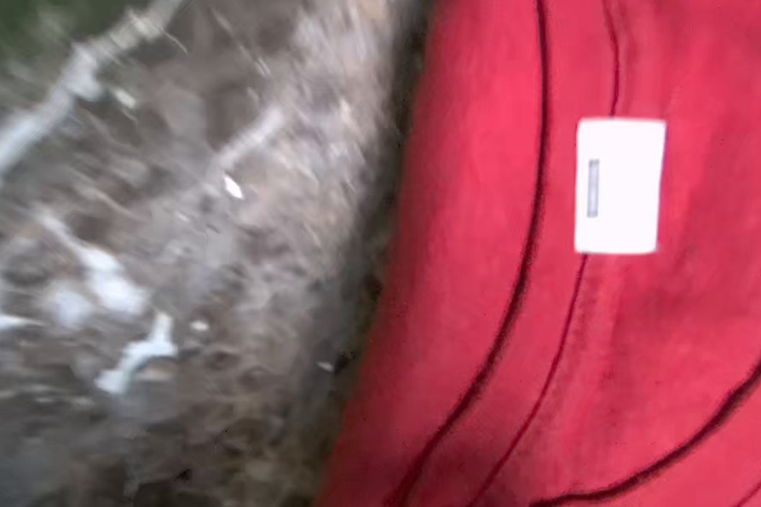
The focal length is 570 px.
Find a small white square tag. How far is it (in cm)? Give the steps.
Pixel: (621, 145)
Edge pixels: (618, 254), (621, 119)
Size in the image = sqrt((621 - 618)**2 + (254 - 119)**2) = 135 px
Physical size ~ 2.6 cm
Depth = focal length * physical size / size in the image = 570 * 2.6 / 135 = 11.0 cm
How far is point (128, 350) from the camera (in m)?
0.12
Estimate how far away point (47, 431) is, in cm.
11.5
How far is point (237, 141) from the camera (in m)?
0.12
